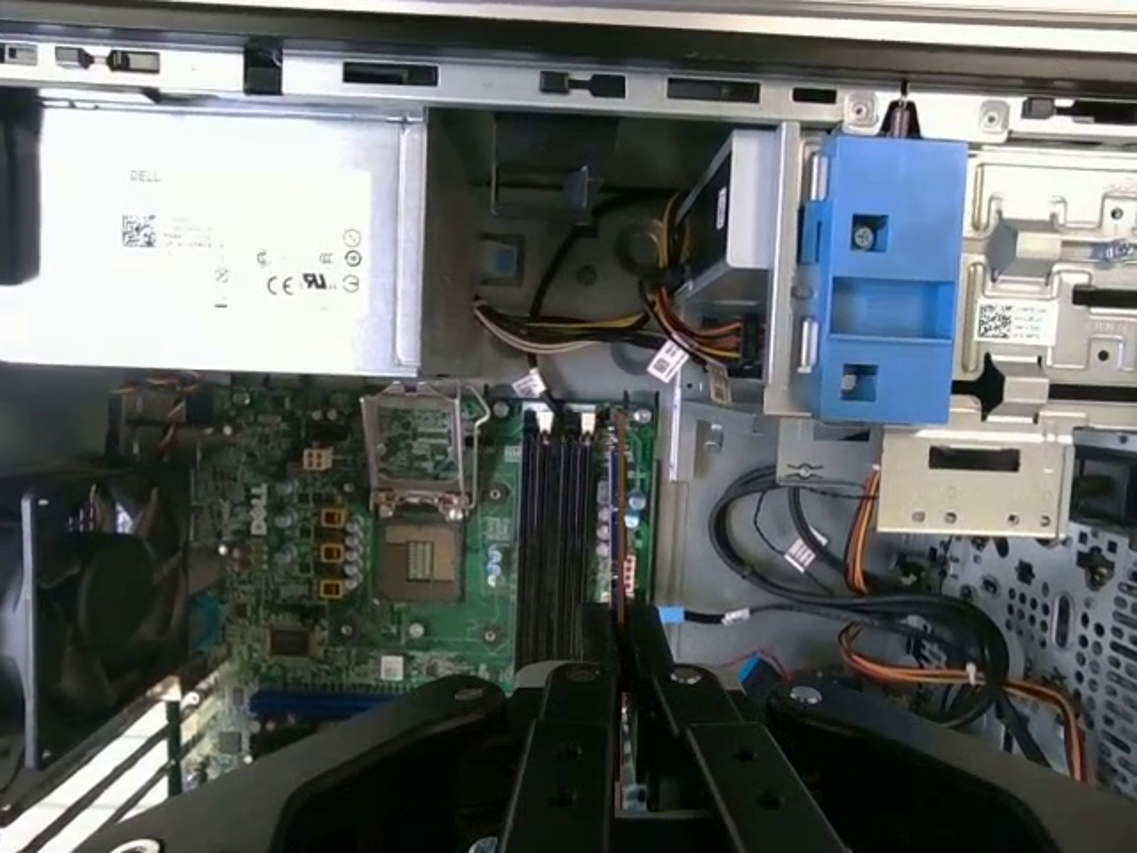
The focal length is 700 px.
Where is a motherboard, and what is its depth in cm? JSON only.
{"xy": [409, 534], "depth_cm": 35.8}
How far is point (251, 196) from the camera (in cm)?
20.9
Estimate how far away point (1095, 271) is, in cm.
21.3
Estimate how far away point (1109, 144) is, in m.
0.21
